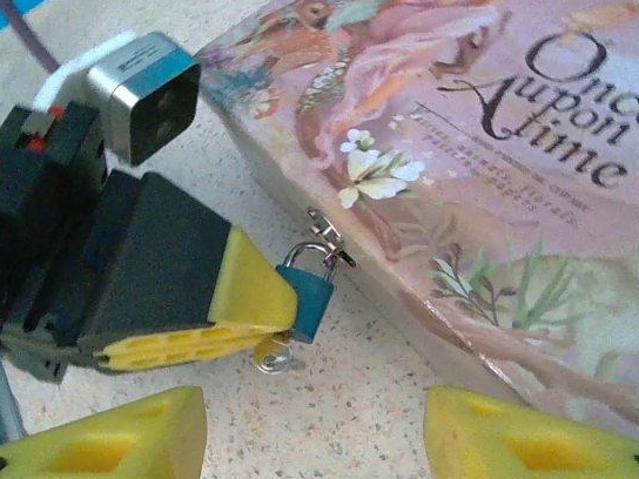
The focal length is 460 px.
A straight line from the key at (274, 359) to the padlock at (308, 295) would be 2.9 cm long.
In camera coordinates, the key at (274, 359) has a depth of 17.9 cm.
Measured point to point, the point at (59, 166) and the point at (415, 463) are 17.8 cm apart.
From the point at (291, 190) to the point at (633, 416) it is 13.8 cm.
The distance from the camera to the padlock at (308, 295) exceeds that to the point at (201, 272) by 3.1 cm.
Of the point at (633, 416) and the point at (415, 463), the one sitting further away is the point at (415, 463).
